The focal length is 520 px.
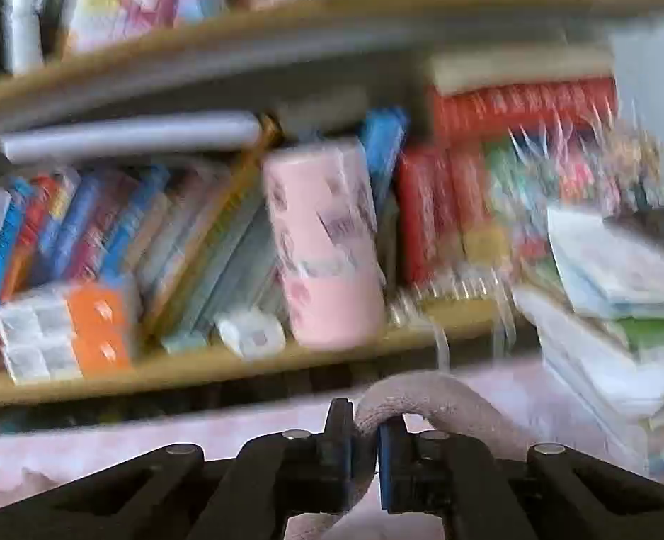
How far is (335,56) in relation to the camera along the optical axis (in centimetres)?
51.0

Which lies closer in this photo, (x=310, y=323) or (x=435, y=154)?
(x=310, y=323)

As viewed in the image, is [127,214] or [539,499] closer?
[539,499]

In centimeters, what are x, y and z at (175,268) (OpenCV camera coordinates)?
(-15.0, -0.2, 49.3)

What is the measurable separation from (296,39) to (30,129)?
0.305 metres

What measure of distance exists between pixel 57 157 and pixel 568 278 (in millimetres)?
411

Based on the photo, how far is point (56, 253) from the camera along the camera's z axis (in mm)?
493

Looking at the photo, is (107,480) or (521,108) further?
(521,108)

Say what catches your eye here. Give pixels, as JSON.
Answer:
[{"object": "pink sleeve", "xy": [427, 391]}]

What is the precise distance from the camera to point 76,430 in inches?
18.83

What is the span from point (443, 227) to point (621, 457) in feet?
0.987

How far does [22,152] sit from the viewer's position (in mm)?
365

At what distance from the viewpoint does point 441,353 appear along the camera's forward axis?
0.442 meters

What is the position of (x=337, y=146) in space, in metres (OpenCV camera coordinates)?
(0.004, -0.100, 0.422)

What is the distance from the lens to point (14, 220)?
483mm

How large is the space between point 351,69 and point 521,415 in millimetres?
377

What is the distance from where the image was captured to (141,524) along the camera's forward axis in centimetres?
6.3

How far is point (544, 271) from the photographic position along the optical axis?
0.447 m
